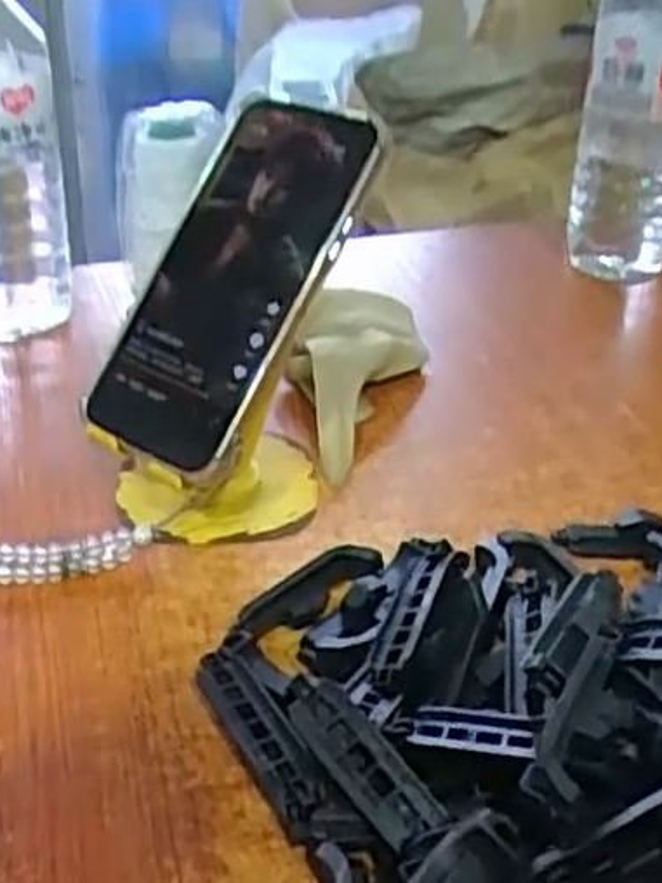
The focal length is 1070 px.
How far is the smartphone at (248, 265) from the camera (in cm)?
45.3
